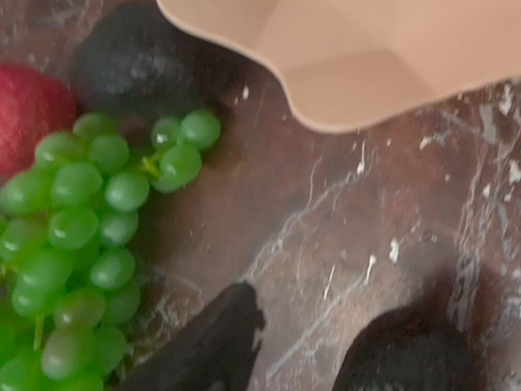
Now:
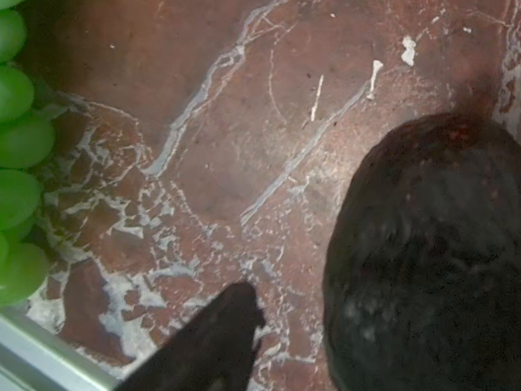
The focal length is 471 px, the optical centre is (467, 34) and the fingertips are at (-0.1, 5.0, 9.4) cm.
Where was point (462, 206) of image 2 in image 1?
[410, 377]
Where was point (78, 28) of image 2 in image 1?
[169, 219]
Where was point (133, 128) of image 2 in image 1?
[197, 296]
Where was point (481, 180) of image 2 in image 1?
[423, 359]
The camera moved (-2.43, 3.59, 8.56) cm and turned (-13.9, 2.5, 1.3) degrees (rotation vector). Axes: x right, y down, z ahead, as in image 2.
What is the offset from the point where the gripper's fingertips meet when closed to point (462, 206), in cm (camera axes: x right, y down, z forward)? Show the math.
Same point in image 1: (410, 377)
Lens distortion: small
Corrected for the turn = (410, 377) rotated by (13.9, -2.5, -1.3) degrees = (403, 228)
Parallax in x = 403 - 462 = -59 px
Pixels from centre = 403 - 467 = -64 px
Depth = (focal length * move right - pixels from centre * move ahead) / parallax = (471 * (-2.43) - (-64) * 8.56) / (-59) = (-1144.53 - (-547.84)) / (-59) = -596.69 / (-59) = 10.1 cm
Right of the camera: about -0.1 cm
Down from the camera: about 3.4 cm
From the fingertips = (right, down, depth) - fingertips = (-0.1, 3.4, 10.1) - (-0.1, 5.0, 9.4) = (0.0, -1.6, 0.7) cm
Would closing now pinch that exact spot? maybe
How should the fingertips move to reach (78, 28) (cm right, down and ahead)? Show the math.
Same point in image 1: (169, 219)
Lens distortion: small
Corrected for the turn = (169, 219) rotated by (13.9, -2.5, -1.3) degrees = (163, 106)
Parallax in x = 163 - 78 = 85 px
Pixels from centre = 163 - 467 = -304 px
Depth = (focal length * move right - pixels from centre * move ahead) / parallax = (471 * (-2.43) - (-304) * 8.56) / 85 = (-1144.53 - (-2602.24)) / 85 = 1457.71 / 85 = 17.1 cm
Right of the camera = (x - centre x) * depth / focal length = (78 - 467) * 17.1 / 471 = -14.1 cm
Down from the camera = (y - centre y) * depth / focal length = (28 - 34) * 17.1 / 471 = -0.2 cm
From the fingertips = (right, down, depth) - fingertips = (-14.1, -0.2, 17.1) - (-0.1, 5.0, 9.4) = (-14.0, -5.2, 7.7) cm
Would closing now pinch that exact spot? no
